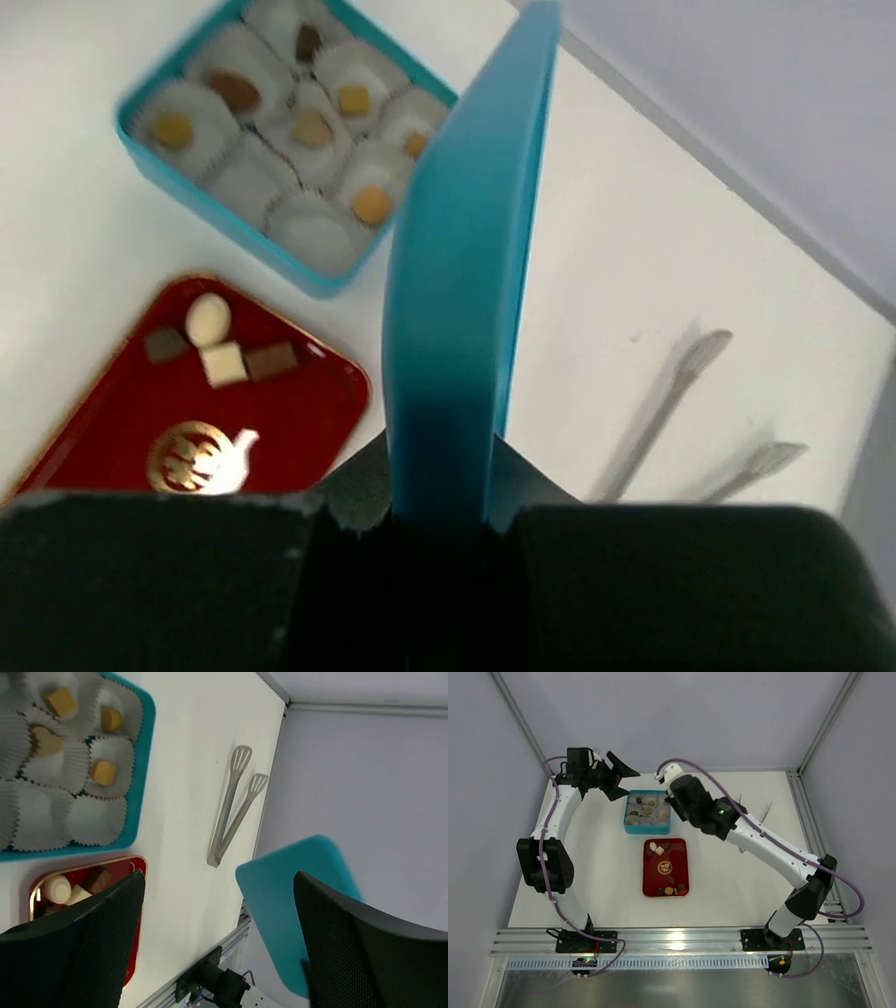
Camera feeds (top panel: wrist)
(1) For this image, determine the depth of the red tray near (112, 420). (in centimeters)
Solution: 36.9
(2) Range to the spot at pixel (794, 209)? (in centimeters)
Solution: 57.9
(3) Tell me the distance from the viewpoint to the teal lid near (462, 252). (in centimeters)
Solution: 5.8
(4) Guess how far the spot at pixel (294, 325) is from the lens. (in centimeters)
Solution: 39.9
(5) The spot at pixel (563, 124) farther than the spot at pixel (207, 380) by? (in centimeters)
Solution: 12.1
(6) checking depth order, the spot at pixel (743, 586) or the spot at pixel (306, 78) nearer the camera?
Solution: spot at pixel (743, 586)
